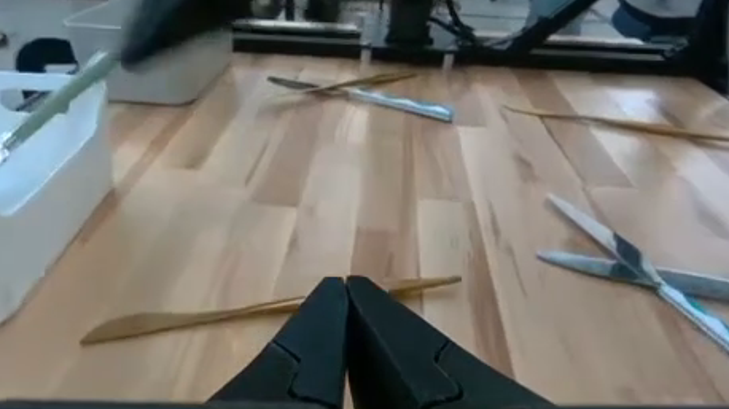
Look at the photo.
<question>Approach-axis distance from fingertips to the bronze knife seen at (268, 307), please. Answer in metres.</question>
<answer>0.163 metres</answer>
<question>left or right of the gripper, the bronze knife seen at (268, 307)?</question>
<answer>Left</answer>
